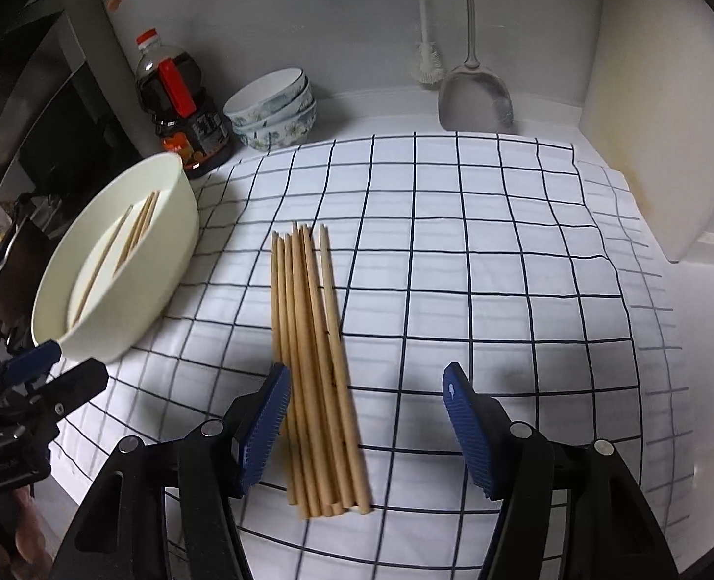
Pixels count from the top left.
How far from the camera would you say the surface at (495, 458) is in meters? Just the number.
0.064
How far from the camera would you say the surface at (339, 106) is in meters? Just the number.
0.391
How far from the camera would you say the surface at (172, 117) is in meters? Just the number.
0.315
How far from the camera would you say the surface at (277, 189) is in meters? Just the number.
0.326
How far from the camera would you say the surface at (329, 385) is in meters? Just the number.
0.195
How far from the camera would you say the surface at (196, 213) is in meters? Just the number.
0.296
